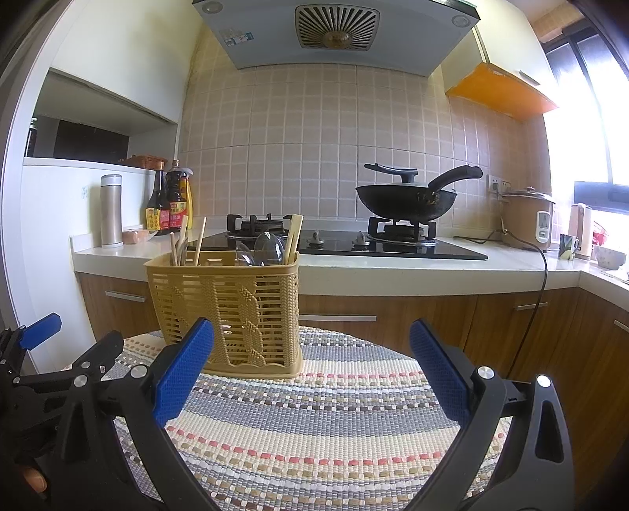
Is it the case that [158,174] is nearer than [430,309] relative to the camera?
No

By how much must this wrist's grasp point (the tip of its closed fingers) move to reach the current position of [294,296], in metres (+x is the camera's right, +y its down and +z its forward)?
(-0.022, 0.007, 0.127)

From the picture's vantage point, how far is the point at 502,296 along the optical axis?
1.332 feet

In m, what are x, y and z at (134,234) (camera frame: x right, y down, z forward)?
(-0.514, -0.064, 0.553)

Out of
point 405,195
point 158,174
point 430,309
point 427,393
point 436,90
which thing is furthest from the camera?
point 436,90

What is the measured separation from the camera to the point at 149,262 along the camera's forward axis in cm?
25.2

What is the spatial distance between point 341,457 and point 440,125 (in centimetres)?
118.0

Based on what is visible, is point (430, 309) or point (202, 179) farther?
point (202, 179)

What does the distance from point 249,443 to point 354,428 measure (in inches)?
4.11

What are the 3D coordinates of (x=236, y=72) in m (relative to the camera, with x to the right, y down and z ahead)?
(-0.360, -0.856, 0.845)

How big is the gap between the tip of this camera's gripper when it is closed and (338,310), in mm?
294

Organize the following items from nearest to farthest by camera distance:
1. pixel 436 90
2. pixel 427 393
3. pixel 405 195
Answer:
pixel 427 393, pixel 405 195, pixel 436 90

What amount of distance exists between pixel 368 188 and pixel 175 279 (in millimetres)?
525

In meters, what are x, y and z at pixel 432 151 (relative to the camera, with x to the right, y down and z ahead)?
(0.520, -0.455, 0.895)

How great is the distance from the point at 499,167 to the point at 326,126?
87.0cm

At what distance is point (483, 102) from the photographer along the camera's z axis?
781 millimetres

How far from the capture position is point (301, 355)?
0.990ft

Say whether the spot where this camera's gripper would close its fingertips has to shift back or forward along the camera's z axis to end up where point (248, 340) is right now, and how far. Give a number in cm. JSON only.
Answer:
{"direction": "forward", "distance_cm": 12.7}

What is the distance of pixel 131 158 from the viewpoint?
72.8 centimetres

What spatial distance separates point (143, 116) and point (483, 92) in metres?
1.489

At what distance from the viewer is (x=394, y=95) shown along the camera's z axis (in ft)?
2.792

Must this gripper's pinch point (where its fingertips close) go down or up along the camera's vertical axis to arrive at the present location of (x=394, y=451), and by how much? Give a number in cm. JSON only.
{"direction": "down", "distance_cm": 14.4}

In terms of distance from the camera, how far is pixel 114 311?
17.53 inches

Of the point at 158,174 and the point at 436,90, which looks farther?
the point at 436,90

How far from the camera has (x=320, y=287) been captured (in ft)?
1.297

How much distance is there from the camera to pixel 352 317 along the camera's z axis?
413mm

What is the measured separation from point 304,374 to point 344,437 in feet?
0.353
